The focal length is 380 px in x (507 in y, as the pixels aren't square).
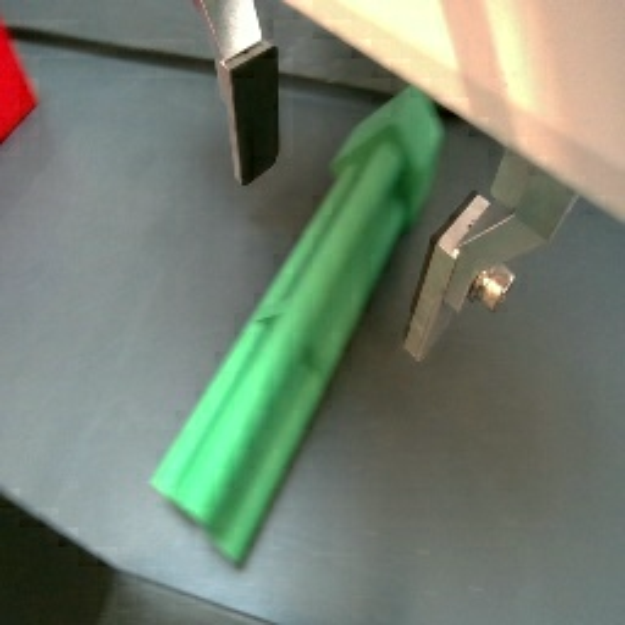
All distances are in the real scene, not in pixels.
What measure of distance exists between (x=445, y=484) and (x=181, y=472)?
84mm

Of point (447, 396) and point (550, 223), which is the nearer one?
point (550, 223)

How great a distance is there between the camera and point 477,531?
119mm

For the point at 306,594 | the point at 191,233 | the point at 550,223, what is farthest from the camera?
the point at 191,233

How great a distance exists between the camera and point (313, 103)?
0.228 m

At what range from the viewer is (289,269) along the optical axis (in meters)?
0.143

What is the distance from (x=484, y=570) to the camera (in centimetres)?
11.4

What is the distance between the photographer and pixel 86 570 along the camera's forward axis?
0.305 ft

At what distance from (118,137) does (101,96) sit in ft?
0.126

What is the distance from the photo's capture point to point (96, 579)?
0.098 m

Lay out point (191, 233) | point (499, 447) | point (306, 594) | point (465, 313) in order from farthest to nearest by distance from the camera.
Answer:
point (191, 233) → point (465, 313) → point (499, 447) → point (306, 594)

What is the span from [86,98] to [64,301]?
0.122 metres

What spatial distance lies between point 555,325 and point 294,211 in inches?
4.69

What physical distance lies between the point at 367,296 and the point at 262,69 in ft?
0.253

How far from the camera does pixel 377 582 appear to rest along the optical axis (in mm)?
113

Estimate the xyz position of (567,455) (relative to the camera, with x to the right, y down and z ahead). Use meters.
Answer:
(0.090, 0.036, 0.130)

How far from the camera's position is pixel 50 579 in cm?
8.0

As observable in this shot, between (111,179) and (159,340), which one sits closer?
(159,340)

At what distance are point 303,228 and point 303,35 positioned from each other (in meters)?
0.102

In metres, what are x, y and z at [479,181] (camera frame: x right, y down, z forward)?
(0.090, -0.052, 0.196)

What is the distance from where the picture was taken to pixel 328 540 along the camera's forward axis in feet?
0.386

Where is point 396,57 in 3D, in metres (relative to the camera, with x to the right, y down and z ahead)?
(0.018, -0.038, 0.075)

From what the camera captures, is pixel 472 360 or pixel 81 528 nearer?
pixel 81 528
